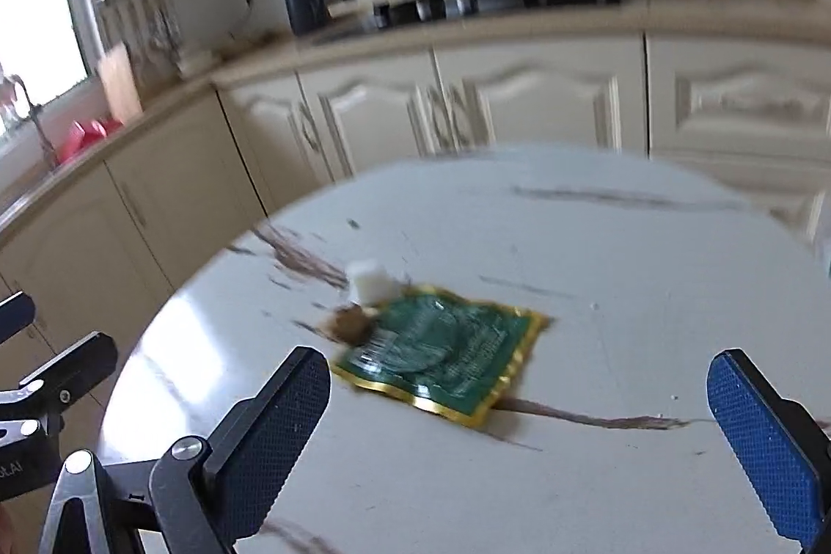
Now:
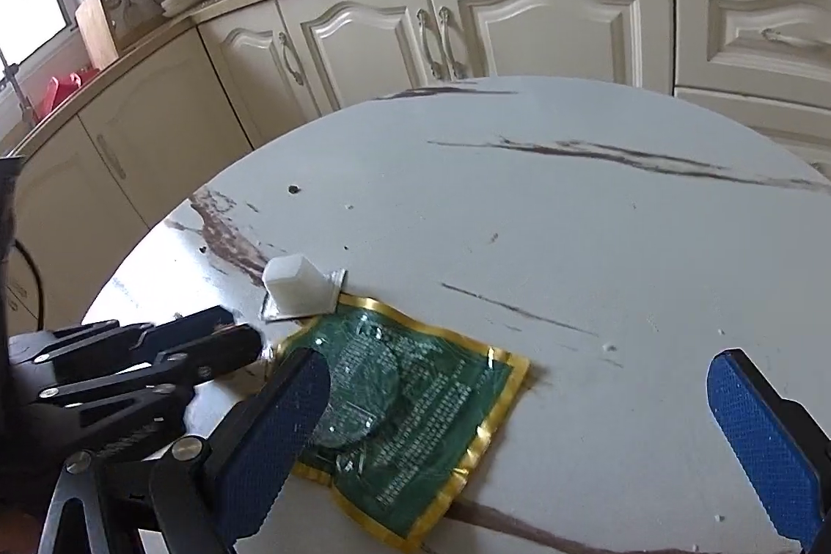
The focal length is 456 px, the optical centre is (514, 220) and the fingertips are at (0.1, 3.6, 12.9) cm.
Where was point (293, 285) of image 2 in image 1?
[374, 278]
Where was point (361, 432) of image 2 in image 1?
[435, 359]
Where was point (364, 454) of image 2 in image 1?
[439, 372]
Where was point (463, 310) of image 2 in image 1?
[497, 291]
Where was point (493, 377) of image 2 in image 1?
[521, 324]
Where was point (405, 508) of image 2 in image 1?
[470, 399]
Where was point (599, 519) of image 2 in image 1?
[595, 400]
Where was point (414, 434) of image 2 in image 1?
[471, 358]
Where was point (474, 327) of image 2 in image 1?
[506, 299]
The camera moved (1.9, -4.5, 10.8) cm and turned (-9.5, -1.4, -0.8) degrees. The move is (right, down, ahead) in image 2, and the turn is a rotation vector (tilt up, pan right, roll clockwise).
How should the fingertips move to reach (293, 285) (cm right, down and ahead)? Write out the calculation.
Match in image 1: (374, 278)
Lens distortion: too large to triangulate
Depth by eye ≈ 21.1 cm
Right of the camera ≈ -11.2 cm
Down from the camera ≈ 3.3 cm
From the fingertips = (right, down, depth) - fingertips = (-11.2, 3.3, 21.1) - (0.1, 3.6, 12.9) = (-11.3, -0.3, 8.2) cm
Is that point where the fingertips would close? no
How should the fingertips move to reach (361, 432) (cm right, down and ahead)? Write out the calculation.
Match in image 1: (435, 359)
Lens distortion: too large to triangulate
Depth by eye ≈ 16.1 cm
Right of the camera ≈ -6.1 cm
Down from the camera ≈ 8.5 cm
From the fingertips = (right, down, depth) - fingertips = (-6.1, 8.5, 16.1) - (0.1, 3.6, 12.9) = (-6.2, 4.9, 3.2) cm
Is that point where the fingertips would close? no
